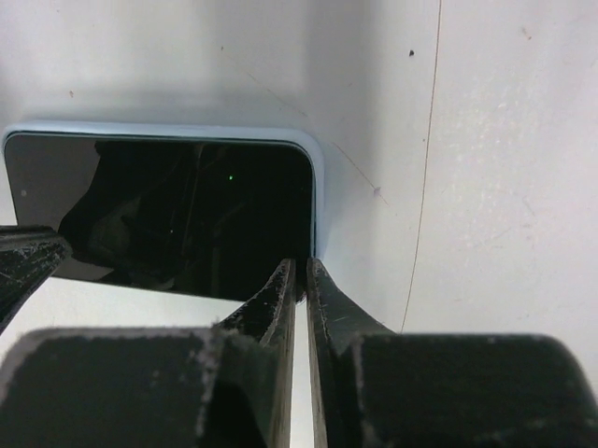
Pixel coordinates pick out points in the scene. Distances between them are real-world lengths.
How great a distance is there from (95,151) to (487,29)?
0.161 m

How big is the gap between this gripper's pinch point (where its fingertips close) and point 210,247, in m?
0.043

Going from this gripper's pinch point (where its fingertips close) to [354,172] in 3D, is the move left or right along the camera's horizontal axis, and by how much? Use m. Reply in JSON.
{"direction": "right", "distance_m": 0.024}

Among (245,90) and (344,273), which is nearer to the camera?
(245,90)

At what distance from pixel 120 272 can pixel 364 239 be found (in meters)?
0.123

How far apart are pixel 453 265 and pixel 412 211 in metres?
0.031

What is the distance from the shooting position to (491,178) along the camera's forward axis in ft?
0.460

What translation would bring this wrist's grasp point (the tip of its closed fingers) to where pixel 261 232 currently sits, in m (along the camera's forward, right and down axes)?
(0.008, -0.015, -0.012)

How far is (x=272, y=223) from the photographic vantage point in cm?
15.5

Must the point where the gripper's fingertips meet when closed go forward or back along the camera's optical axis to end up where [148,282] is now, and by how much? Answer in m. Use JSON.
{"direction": "forward", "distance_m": 0.035}

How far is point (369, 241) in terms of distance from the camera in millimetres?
162

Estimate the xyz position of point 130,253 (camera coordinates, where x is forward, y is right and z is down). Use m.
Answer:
(0.178, -0.083, 0.016)

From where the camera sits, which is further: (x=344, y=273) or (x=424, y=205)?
(x=344, y=273)

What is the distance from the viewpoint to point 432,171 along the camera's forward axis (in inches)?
5.68

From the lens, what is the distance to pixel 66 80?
16.6 cm

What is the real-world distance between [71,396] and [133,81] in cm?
15.8

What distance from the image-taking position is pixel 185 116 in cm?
15.9

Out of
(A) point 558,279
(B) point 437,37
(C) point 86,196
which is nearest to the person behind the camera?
(B) point 437,37

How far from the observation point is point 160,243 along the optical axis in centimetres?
17.2

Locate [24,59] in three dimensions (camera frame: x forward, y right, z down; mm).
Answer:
(167, -125, -73)

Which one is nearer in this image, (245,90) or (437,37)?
(437,37)

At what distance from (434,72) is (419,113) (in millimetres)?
15

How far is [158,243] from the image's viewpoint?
0.566 feet

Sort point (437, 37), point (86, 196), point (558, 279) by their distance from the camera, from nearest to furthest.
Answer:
point (437, 37), point (558, 279), point (86, 196)

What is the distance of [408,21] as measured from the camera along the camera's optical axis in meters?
0.128

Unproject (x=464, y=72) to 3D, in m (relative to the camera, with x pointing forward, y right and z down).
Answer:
(0.129, 0.059, -0.053)

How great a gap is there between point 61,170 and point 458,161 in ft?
0.568
